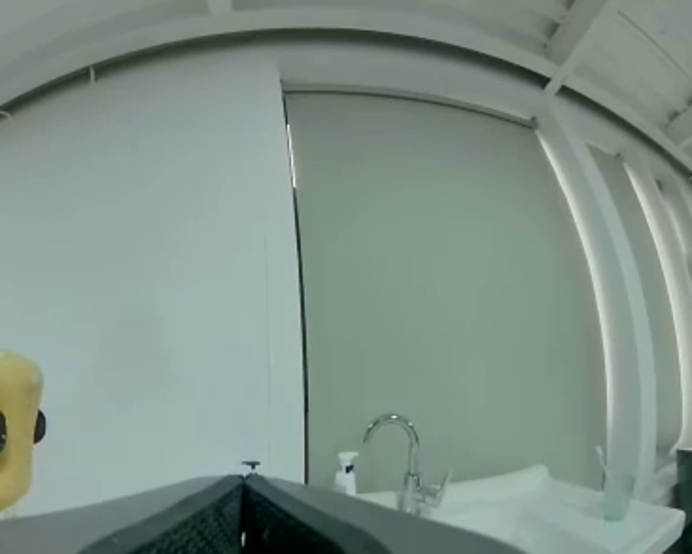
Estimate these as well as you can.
Prompt: Say the depth of the surface at <261, 335>.
Response: 73.5 cm from the camera.

Prompt: Say the depth of the surface at <127, 392>.
Response: 58.4 cm from the camera.

Prompt: Say the depth of the surface at <214, 227>.
Response: 82.4 cm from the camera.

Prompt: Say the depth of the surface at <263, 273>.
Response: 80.2 cm from the camera.

Prompt: Say the depth of the surface at <513, 320>.
Response: 116.9 cm from the camera.

Prompt: Say the depth of the surface at <50, 203>.
Response: 73.5 cm from the camera.

